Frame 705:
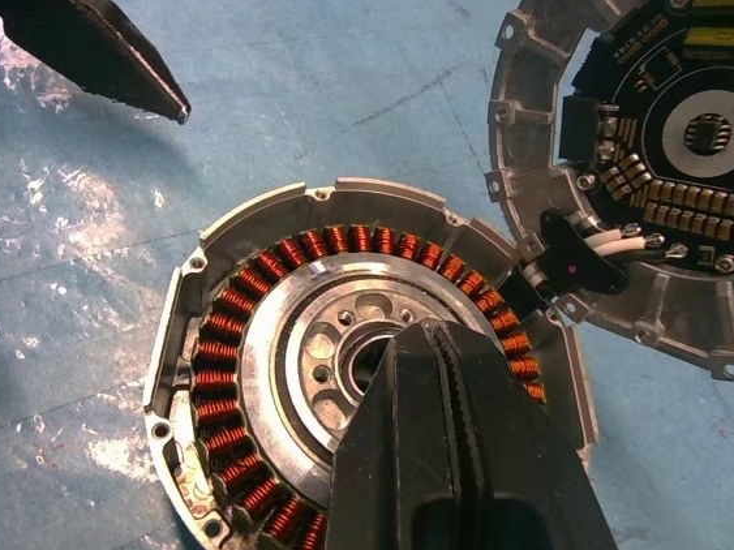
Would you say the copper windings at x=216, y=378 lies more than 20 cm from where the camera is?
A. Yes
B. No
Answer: B
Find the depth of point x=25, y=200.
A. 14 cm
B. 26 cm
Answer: A
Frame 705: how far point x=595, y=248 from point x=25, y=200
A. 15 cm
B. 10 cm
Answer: A
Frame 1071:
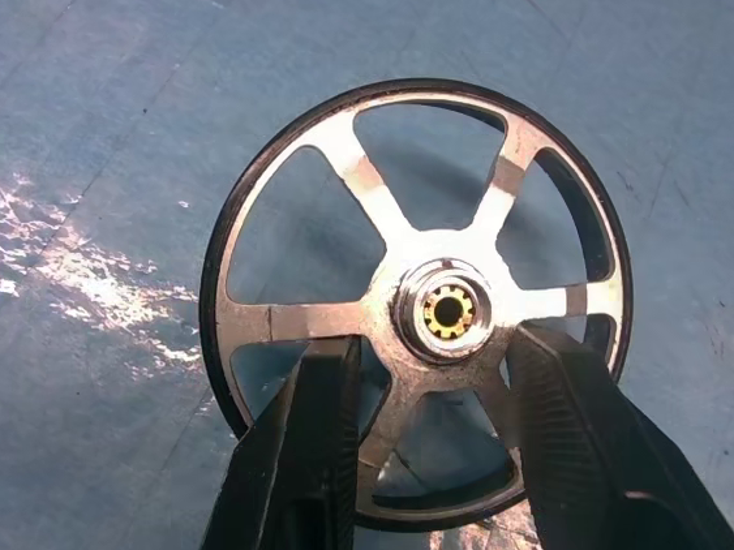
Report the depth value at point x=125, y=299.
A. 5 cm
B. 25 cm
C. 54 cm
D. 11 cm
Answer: D
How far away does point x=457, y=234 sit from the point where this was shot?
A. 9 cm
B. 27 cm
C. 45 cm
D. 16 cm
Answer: A
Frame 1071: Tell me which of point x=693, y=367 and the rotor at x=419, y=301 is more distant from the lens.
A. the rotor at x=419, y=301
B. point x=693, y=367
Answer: B
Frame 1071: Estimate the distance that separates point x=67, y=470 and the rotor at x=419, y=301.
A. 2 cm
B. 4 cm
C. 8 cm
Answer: C
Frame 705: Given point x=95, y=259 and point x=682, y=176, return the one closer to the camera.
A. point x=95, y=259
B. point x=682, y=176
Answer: B
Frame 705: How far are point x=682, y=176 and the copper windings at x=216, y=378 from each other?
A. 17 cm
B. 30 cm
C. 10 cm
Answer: C
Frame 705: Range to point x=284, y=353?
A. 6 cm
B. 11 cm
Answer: B
